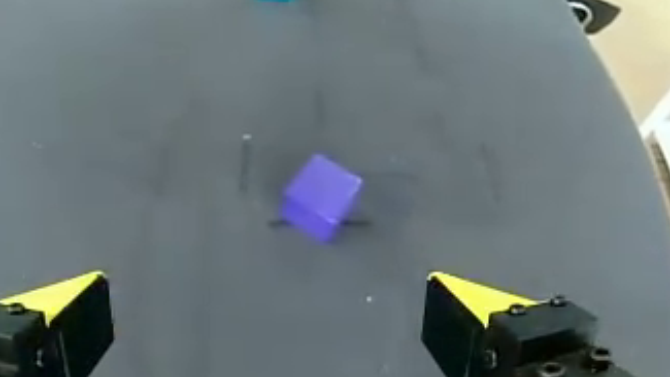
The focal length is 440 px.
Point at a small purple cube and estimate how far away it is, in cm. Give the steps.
Position in the image: (318, 198)
Edge pixels: (293, 181), (347, 215)
Span in pixels = sqrt((347 - 293)^2 + (215 - 181)^2) = 64 px
True span ≈ 3.1 cm
Distance from the camera = focal length * true span / span in pixels = 440 * 3.1 / 64 = 21.3 cm
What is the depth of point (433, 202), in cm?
24.5
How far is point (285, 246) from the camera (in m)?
0.226
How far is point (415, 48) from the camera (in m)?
0.326
